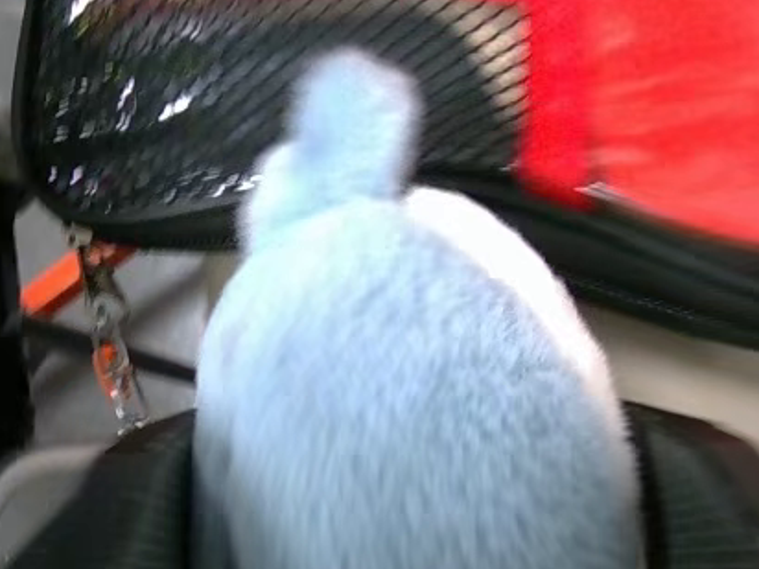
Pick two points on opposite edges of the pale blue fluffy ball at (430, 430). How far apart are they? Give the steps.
Real size ≈ 5.2 cm
Edges: (195, 412), (631, 446)
Apparent size = √((631 - 195)² + (446 - 412)²) = 437 px
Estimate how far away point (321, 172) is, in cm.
9.2
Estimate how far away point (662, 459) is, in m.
0.083
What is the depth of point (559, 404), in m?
0.079
